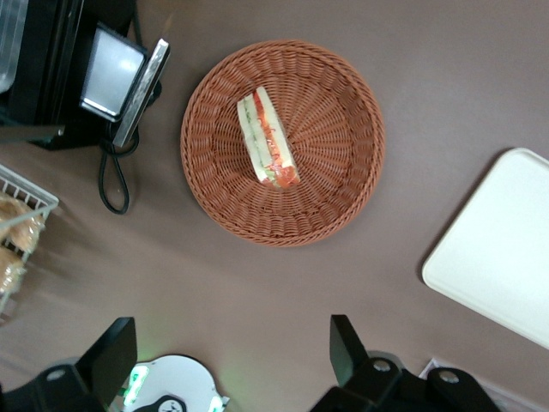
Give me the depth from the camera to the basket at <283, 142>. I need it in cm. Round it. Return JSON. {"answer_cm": 42}
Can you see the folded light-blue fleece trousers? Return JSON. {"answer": false}
